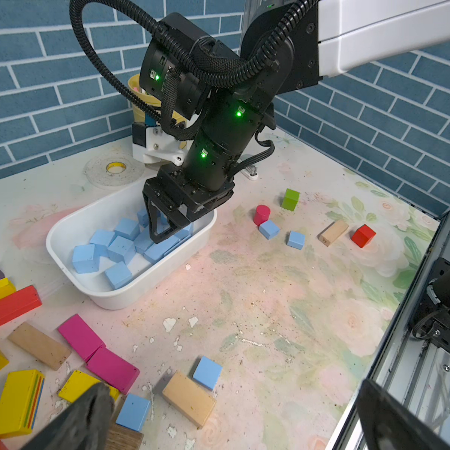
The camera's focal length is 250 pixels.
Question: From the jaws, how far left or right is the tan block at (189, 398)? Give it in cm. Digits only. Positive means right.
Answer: -5.0

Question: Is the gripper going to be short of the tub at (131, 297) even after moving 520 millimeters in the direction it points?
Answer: no

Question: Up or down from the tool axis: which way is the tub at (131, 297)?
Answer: down

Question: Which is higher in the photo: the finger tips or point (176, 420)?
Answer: the finger tips

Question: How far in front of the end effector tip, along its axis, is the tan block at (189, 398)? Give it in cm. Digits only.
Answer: 12.2

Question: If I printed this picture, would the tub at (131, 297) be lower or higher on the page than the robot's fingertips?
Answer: higher

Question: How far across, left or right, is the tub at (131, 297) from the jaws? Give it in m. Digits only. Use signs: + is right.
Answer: -0.143

